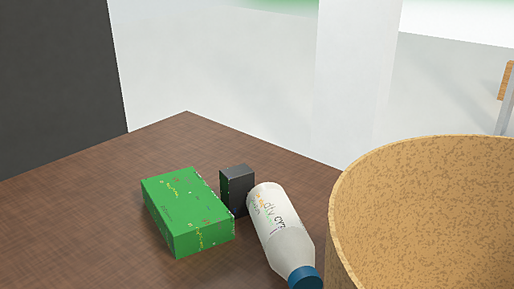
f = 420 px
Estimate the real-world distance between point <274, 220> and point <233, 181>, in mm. 76
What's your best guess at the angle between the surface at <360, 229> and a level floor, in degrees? 85
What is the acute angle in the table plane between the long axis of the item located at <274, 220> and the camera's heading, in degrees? 14
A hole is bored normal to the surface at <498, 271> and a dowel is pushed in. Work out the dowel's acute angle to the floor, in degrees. 12
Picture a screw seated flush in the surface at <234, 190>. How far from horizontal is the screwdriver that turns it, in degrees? 0
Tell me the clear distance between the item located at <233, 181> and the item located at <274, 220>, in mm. 4
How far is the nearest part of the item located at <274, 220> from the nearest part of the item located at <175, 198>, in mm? 21
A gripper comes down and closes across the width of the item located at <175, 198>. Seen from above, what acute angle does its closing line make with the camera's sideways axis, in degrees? 29
